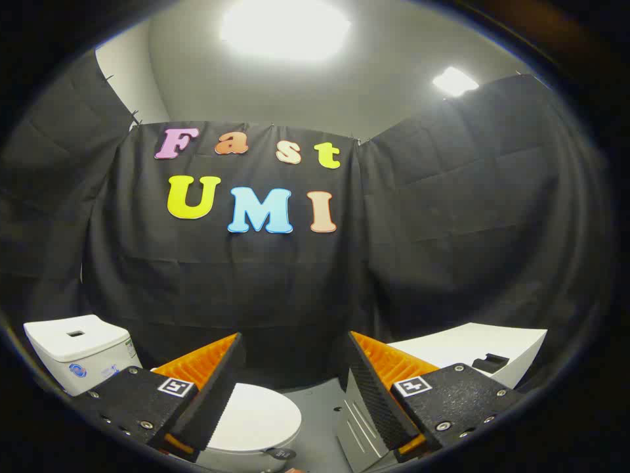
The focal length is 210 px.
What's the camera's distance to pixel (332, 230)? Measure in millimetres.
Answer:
about 1380mm
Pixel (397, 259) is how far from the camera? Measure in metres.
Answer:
about 1.102m
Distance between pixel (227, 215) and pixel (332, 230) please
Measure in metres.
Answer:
about 0.662m
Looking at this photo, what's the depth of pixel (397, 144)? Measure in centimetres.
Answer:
about 133.5cm
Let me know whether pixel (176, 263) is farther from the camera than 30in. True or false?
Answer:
true
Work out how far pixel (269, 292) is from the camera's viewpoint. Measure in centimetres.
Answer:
about 111.3cm
